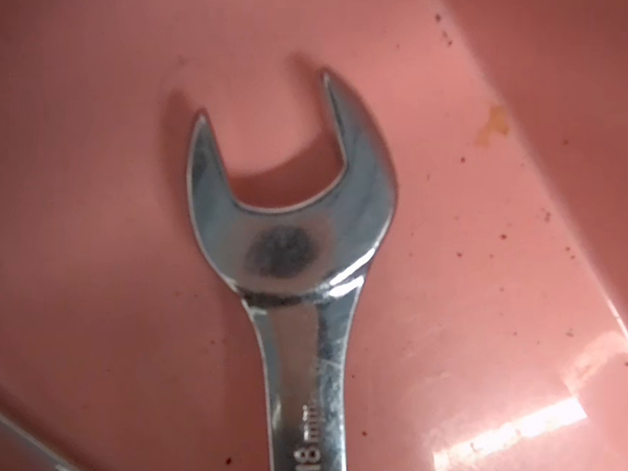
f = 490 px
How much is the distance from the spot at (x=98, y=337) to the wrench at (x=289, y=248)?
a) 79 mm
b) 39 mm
b
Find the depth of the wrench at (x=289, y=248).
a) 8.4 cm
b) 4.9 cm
a
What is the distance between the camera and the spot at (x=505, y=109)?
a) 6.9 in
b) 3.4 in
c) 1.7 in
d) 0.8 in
b
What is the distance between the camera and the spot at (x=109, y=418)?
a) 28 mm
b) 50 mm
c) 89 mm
c
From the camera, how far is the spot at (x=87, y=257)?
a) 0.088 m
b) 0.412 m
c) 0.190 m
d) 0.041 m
a
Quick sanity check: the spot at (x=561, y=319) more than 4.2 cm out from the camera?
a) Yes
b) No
a
